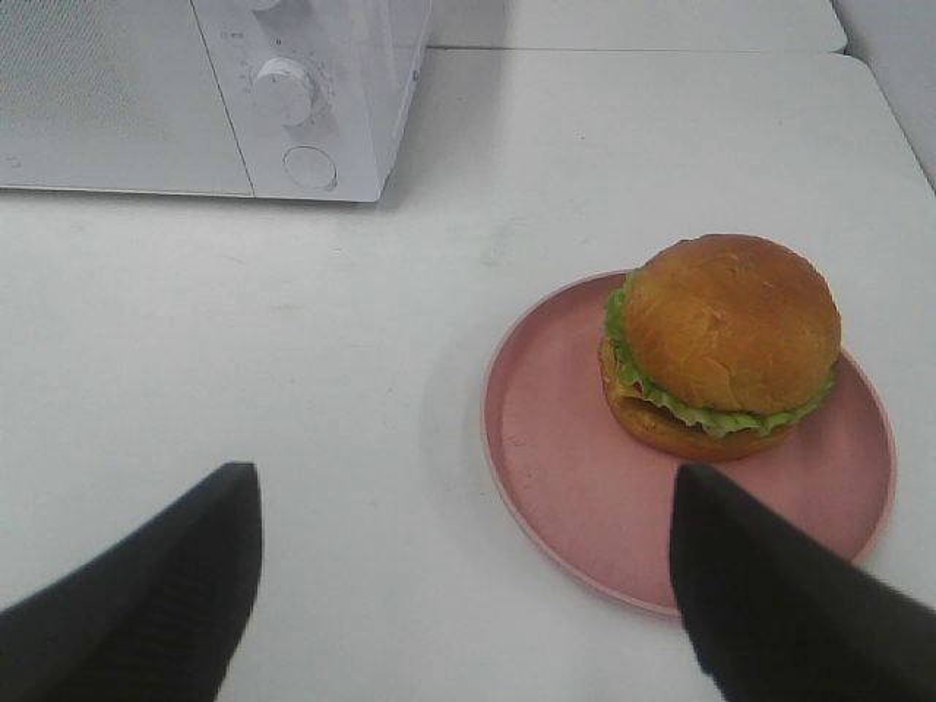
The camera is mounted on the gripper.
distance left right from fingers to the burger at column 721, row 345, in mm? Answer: Right: 119mm.
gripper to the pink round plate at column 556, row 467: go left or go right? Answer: Right.
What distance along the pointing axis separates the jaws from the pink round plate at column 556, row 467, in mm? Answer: 238mm.
